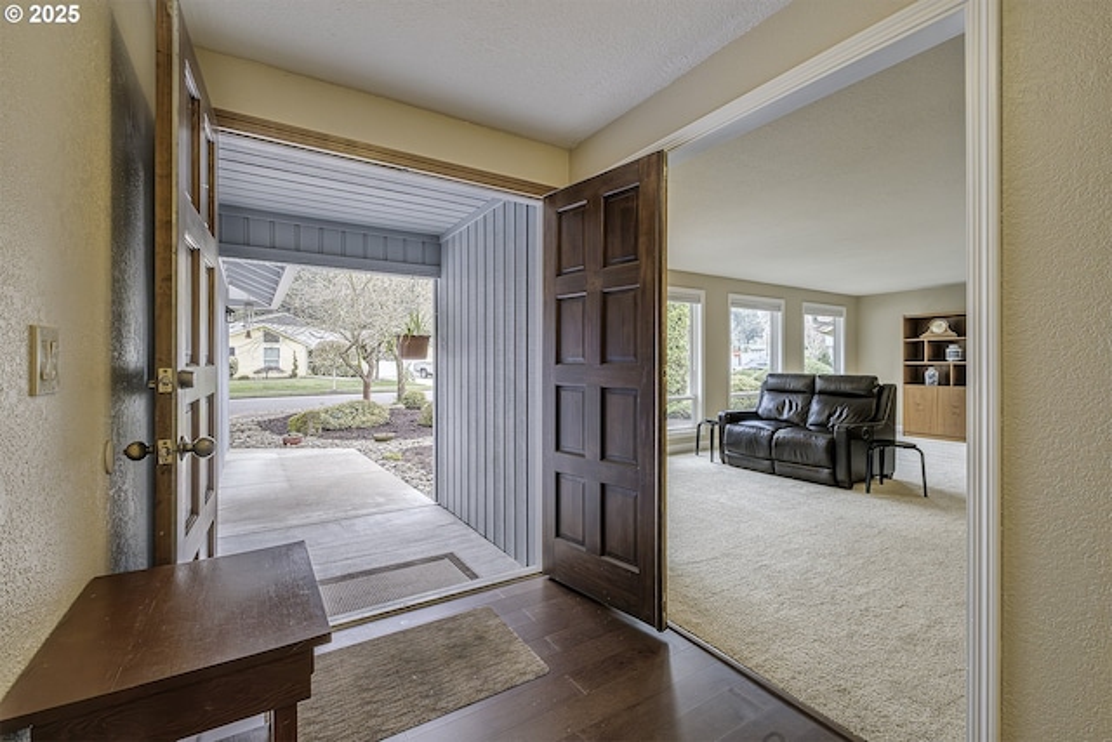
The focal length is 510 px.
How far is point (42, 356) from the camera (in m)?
0.867
